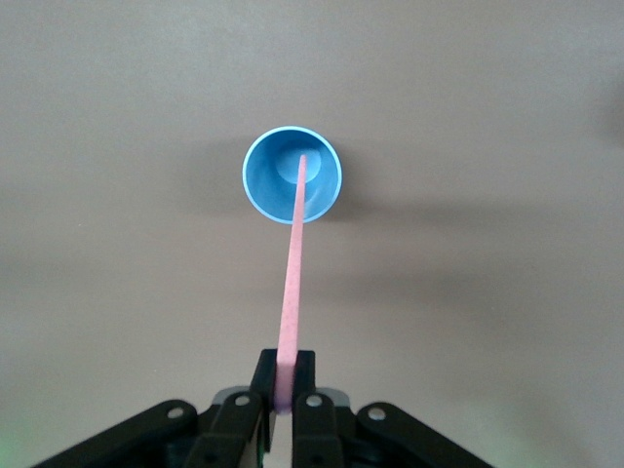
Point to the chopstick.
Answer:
[291, 274]

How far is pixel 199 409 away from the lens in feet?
1.66

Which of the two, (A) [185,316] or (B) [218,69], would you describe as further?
(A) [185,316]

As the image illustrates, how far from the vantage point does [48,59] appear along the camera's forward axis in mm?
374

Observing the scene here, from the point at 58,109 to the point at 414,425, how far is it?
0.45 meters

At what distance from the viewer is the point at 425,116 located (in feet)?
1.27

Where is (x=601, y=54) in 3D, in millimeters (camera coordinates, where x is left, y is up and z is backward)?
(-283, 179, -369)

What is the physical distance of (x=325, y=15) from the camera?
360 millimetres

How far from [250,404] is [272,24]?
0.36 m

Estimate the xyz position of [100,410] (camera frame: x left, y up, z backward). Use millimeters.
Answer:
(290, -238, -507)

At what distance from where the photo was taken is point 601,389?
1.616 feet

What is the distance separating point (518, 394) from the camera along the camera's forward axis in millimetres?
495

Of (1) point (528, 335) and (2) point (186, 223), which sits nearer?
(2) point (186, 223)

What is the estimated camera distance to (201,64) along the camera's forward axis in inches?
14.73

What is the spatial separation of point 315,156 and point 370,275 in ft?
0.50

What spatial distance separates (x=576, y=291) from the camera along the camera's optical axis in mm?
448

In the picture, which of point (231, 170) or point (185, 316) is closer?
point (231, 170)

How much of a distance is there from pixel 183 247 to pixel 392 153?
25.6 centimetres
